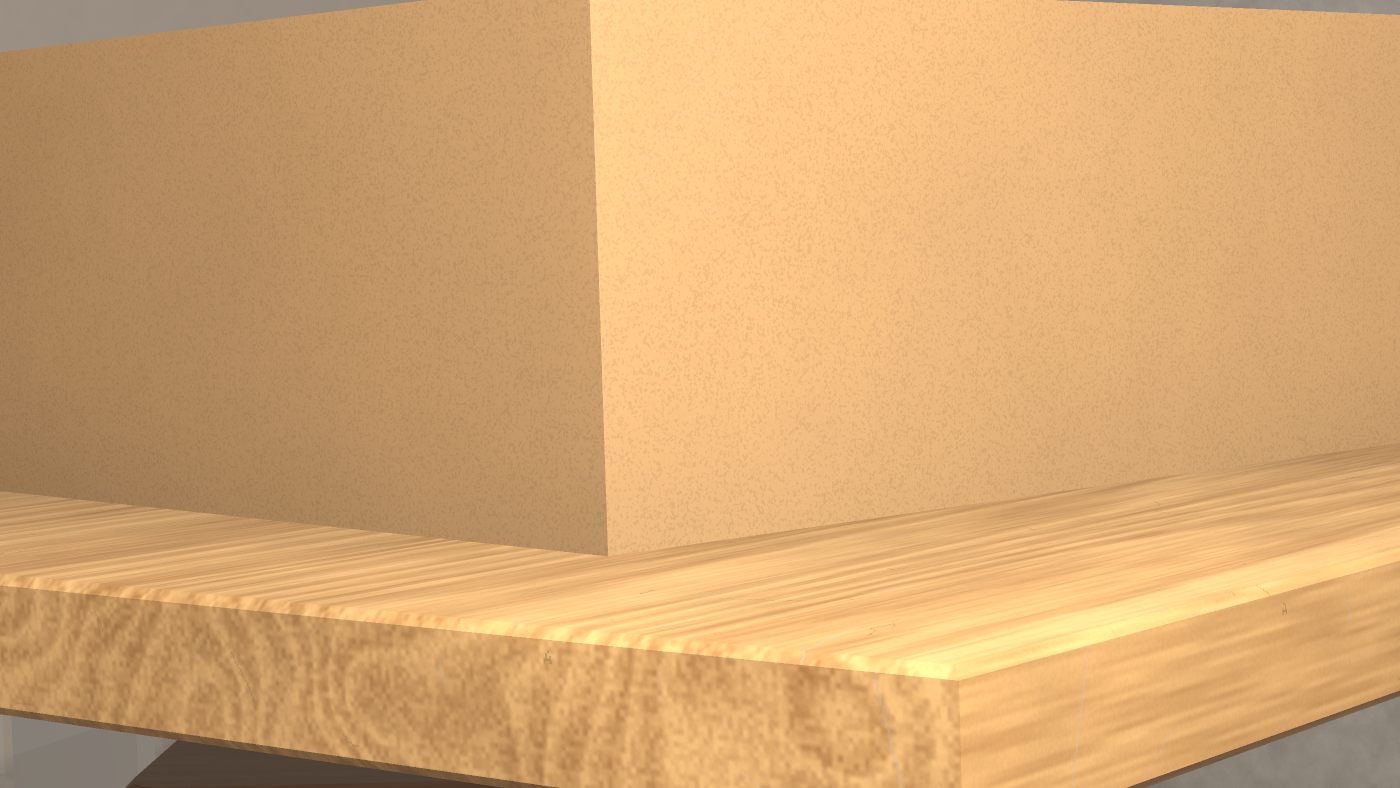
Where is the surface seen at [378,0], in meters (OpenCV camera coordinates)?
(-0.573, -0.702, 4.976)

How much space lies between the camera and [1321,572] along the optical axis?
0.53 meters

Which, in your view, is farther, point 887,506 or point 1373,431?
point 1373,431

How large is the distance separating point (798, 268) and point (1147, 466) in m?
0.14

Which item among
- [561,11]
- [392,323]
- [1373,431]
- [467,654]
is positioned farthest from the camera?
[1373,431]

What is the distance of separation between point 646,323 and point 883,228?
0.08 metres

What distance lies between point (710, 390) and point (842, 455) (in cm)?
4.4

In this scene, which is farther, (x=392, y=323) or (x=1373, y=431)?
(x=1373, y=431)

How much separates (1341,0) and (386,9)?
3332 millimetres

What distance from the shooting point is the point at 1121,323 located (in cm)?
70.0

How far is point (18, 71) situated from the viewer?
74.9cm

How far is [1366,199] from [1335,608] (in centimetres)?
26.4

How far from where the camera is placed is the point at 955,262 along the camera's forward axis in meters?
0.66

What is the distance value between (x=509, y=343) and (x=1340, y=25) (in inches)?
11.09

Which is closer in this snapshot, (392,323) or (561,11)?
(561,11)

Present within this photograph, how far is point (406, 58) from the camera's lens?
624 mm

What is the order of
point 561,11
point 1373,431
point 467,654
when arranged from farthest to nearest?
point 1373,431, point 561,11, point 467,654

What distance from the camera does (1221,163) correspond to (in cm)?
72.7

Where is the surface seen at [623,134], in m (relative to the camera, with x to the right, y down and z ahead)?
(-0.016, -0.054, 0.585)

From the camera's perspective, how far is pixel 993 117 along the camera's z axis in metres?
0.67

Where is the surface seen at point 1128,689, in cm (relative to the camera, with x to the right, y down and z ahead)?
(7.3, 5.0, 47.4)

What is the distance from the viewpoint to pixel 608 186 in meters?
0.58

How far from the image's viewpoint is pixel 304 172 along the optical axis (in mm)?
656
